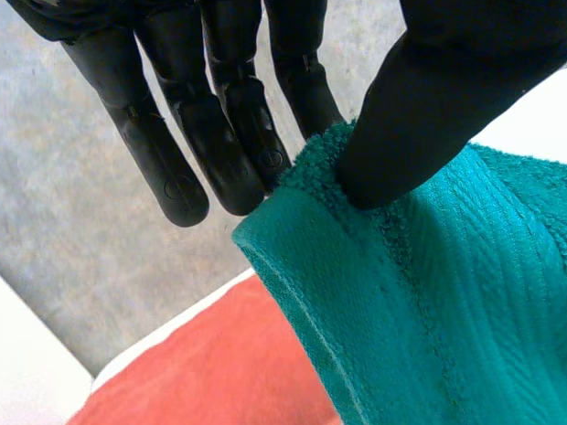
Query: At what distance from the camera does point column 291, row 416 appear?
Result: 34.7 cm
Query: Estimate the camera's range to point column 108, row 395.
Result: 47.6 cm
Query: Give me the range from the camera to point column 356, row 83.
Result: 73.9 cm
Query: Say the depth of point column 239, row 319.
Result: 53.1 cm
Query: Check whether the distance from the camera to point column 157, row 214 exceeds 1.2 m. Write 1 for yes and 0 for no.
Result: 0
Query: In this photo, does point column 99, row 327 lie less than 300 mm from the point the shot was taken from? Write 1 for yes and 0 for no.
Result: 0
